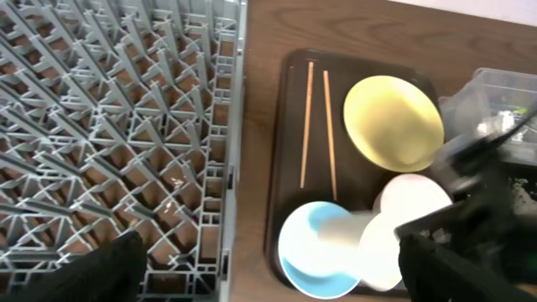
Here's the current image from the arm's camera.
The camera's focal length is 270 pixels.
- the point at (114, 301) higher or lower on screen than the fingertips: lower
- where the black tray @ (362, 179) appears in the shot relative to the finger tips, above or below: above
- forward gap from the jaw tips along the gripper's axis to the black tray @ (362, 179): 30.8 centimetres
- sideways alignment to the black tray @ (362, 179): right 15.0 centimetres
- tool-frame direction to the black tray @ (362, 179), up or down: down
